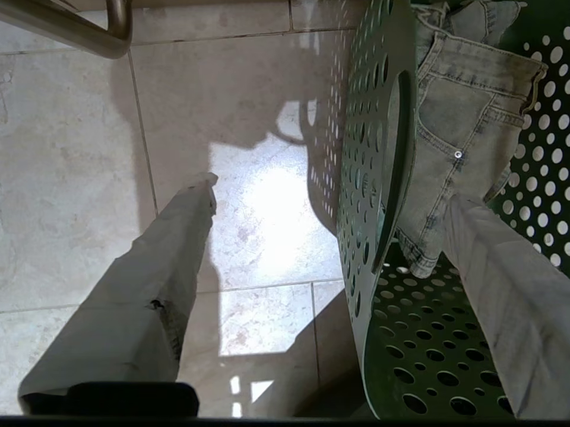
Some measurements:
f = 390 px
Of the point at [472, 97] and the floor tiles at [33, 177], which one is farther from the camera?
floor tiles at [33, 177]
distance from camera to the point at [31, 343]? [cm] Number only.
56.8
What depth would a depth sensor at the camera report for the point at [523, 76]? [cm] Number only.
39.9
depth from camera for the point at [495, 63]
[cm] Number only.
40.0
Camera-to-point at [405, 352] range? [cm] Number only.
35.5
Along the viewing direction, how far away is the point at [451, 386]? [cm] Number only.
31.6
